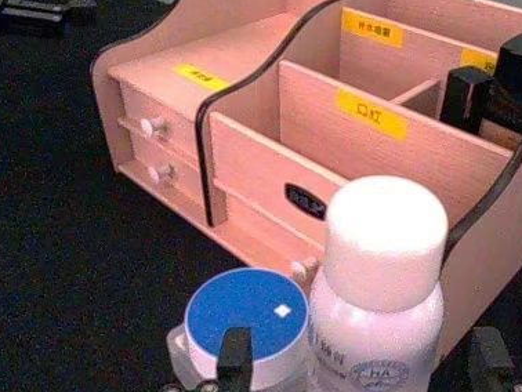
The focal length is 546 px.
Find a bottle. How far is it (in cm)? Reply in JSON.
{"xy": [373, 318], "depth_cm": 15.7}
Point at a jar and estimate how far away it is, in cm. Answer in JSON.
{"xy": [248, 297], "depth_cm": 24.5}
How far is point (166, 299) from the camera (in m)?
0.315
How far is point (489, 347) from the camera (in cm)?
15.0
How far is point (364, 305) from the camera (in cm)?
15.6
